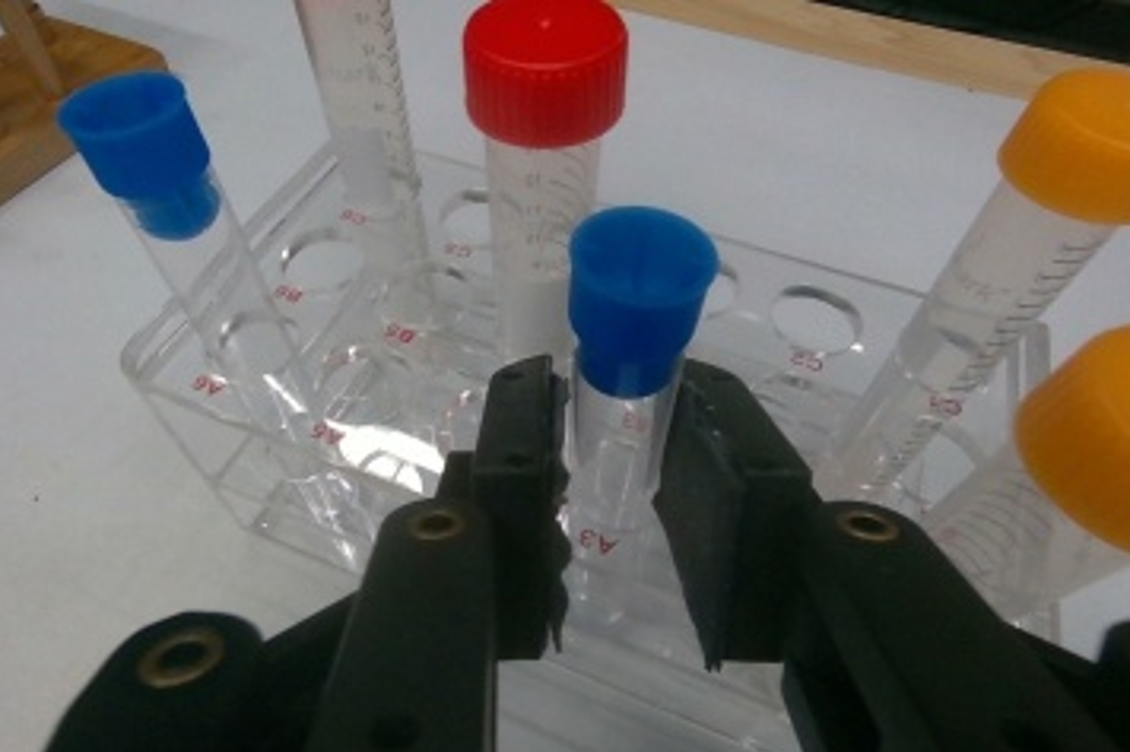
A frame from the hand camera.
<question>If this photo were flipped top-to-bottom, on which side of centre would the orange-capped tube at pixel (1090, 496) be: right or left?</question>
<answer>right</answer>
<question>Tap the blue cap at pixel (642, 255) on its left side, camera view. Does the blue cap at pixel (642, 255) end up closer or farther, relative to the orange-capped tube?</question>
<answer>closer</answer>
